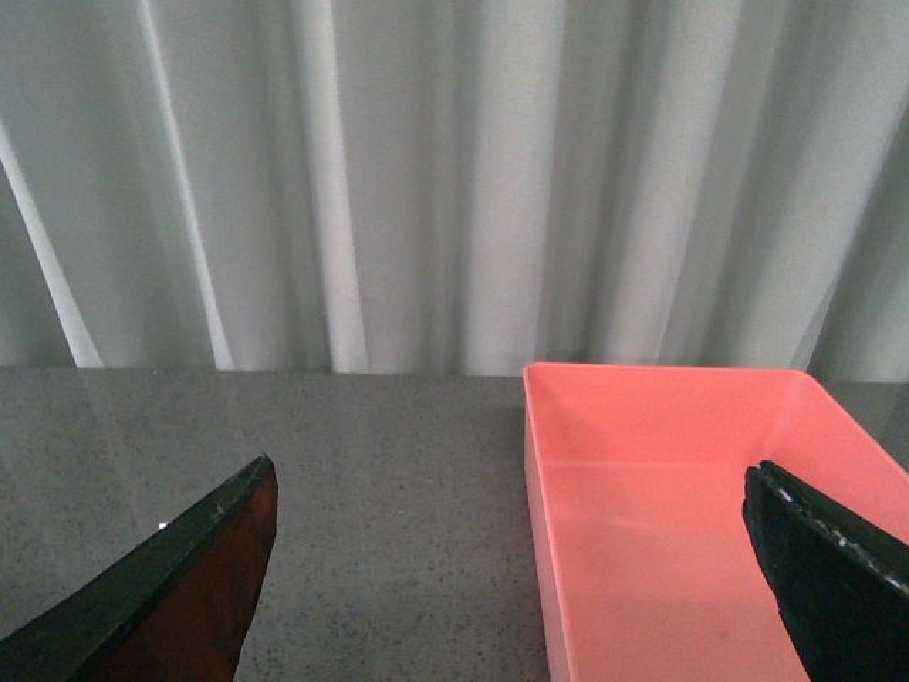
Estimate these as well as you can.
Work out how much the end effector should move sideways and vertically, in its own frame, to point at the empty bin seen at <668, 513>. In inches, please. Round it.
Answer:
7 in right, 11 in down
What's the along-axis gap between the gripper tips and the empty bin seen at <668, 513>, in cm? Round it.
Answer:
Roughly 27 cm
